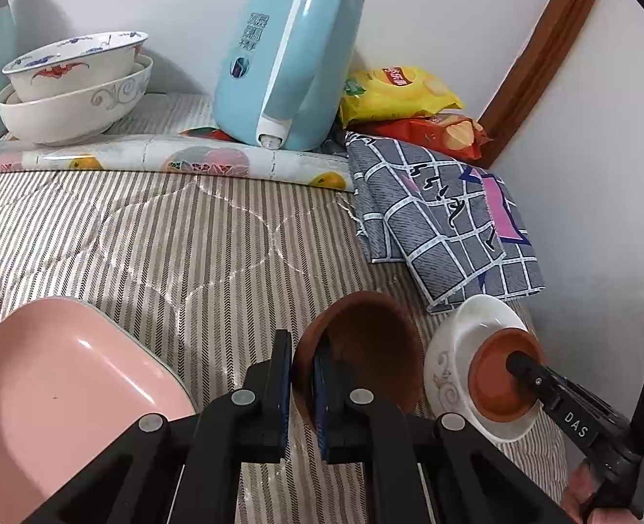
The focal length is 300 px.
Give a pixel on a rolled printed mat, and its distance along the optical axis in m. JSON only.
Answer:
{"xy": [134, 158], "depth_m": 0.221}

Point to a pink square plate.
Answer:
(52, 401)

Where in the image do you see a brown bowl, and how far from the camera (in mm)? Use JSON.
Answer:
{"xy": [366, 353], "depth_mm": 142}

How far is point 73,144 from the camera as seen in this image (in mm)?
203

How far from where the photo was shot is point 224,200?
25.6cm

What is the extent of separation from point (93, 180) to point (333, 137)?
28.8 cm

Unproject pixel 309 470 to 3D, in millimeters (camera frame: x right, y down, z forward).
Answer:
(-5, 133, 157)

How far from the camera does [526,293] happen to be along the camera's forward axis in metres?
0.315

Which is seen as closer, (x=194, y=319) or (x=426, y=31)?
(x=194, y=319)

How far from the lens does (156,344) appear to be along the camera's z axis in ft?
0.547

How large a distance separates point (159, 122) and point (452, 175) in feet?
1.148

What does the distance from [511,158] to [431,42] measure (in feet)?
0.911

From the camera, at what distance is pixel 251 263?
0.230 metres

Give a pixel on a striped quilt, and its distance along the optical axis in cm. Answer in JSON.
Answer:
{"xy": [158, 241], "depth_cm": 20.9}

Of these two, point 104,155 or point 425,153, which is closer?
point 104,155

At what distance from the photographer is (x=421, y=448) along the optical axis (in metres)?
0.065

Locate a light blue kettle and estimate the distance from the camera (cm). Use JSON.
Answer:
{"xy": [289, 56], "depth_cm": 18.4}

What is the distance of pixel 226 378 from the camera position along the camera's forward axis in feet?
0.569

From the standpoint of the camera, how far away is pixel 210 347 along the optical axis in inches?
7.11

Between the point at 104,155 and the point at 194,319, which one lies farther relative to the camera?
the point at 104,155

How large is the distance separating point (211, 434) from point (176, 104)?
40.1cm

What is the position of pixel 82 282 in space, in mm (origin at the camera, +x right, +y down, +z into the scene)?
(-173, 15, 164)
